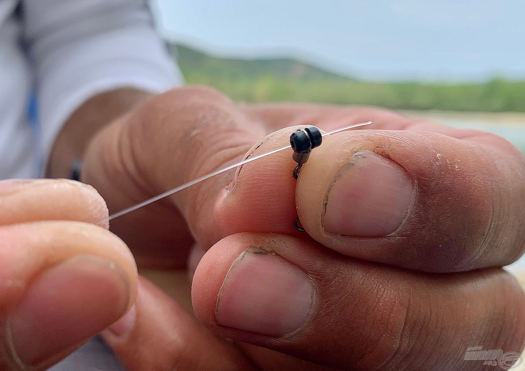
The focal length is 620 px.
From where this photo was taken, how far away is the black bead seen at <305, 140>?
78 millimeters

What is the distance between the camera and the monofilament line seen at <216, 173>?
92 millimeters

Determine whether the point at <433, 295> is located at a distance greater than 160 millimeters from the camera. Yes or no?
no

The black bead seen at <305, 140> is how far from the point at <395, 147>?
12 millimeters

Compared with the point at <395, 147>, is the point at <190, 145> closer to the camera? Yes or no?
no

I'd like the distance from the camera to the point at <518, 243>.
94 millimeters

